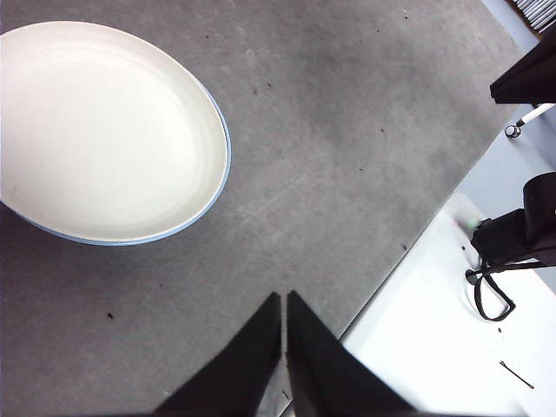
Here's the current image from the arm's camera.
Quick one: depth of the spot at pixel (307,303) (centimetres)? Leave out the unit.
38.4
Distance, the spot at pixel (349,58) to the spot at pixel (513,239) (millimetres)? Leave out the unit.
318
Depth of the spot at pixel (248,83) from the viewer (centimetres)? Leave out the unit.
45.1
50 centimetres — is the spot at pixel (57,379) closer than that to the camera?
yes
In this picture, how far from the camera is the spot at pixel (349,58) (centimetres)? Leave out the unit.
55.7
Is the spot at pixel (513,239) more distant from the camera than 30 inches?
no
